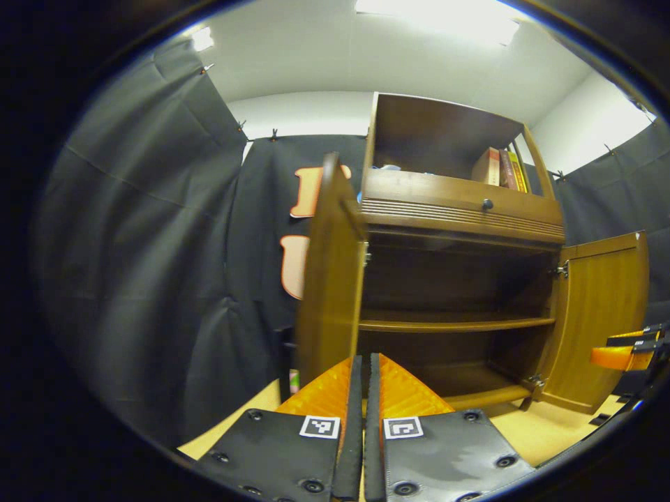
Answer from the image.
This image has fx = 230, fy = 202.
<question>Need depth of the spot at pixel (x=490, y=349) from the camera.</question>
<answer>26.2 inches</answer>
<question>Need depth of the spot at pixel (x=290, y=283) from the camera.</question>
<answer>38.5 inches</answer>
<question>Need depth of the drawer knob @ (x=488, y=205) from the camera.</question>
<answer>16.5 inches</answer>
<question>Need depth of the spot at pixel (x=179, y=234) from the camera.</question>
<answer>28.2 inches</answer>
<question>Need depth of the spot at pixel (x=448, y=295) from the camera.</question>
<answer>29.0 inches</answer>
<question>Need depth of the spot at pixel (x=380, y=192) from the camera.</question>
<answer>19.1 inches</answer>
